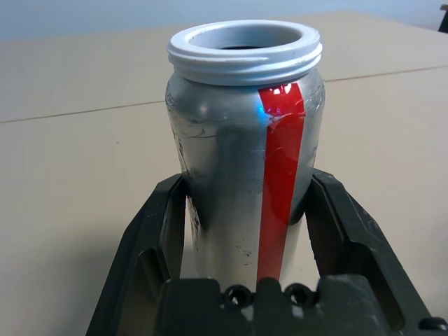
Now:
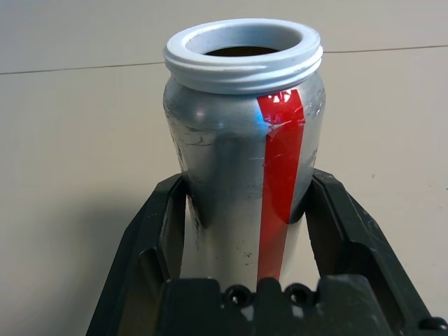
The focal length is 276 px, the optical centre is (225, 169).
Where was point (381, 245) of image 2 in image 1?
on the gripper
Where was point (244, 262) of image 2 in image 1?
moved
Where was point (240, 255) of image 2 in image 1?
moved
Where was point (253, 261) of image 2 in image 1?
moved
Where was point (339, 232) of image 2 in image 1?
on the gripper
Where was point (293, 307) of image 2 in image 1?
on the gripper
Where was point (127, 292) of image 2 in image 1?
on the gripper
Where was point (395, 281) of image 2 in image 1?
on the gripper
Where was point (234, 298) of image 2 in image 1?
on the gripper
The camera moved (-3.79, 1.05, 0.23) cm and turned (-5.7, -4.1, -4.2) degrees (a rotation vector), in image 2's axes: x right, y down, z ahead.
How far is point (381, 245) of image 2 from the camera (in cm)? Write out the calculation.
Match in image 1: it moves with the camera, so can't triangulate
Depth by eye ≈ 7.4 cm
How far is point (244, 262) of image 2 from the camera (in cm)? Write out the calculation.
Match in image 1: it moved, so can't triangulate
Depth by eye ≈ 11.0 cm
